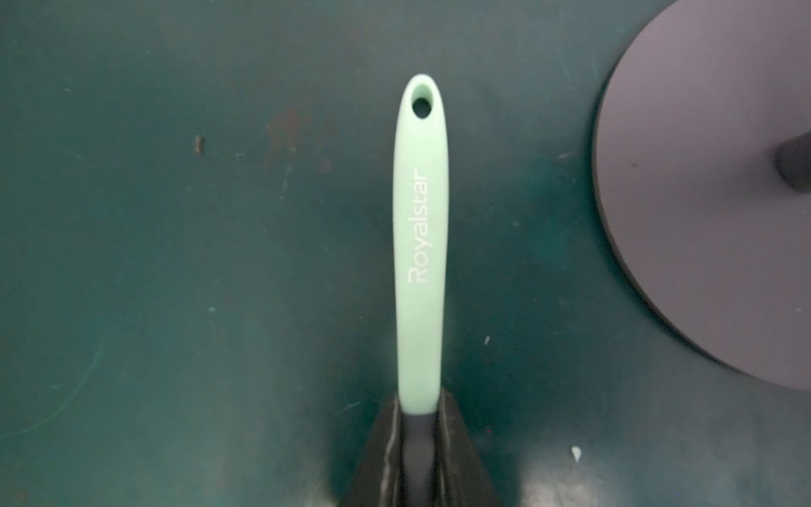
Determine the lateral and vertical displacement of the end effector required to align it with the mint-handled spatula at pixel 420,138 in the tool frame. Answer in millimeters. 1 to the right / 78 up
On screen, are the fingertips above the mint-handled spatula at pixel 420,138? no
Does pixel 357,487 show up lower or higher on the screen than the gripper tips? lower
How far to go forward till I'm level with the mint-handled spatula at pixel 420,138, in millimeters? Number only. 22
